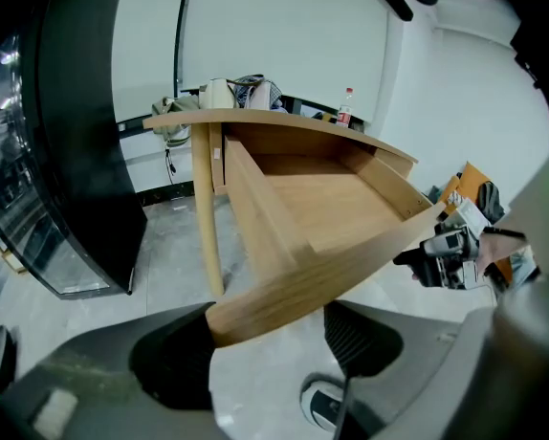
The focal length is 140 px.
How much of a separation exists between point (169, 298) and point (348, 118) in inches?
43.11

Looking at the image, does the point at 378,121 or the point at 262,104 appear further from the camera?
the point at 378,121

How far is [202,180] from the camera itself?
234mm

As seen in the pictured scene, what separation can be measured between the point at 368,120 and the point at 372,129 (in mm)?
114

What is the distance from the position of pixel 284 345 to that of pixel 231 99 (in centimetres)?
104.8

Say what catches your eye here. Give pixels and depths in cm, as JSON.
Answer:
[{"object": "red-capped bottle", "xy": [346, 106], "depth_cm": 59.6}]

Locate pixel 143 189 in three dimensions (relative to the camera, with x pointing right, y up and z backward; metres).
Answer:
(-0.742, 0.182, -0.641)

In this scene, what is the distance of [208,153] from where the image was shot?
0.21 metres

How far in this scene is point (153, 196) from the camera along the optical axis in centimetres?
69.2

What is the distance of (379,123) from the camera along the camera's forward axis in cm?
118.9

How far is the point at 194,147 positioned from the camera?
20.2cm

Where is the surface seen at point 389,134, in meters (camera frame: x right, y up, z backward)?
(1.291, 0.966, -1.253)

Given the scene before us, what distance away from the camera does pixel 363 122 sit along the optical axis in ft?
4.30

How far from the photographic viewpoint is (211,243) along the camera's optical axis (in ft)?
1.01

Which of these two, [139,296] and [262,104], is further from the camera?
[262,104]

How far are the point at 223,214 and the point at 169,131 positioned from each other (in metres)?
0.48

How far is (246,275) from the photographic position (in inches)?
18.28

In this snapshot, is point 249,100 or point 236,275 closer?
point 236,275
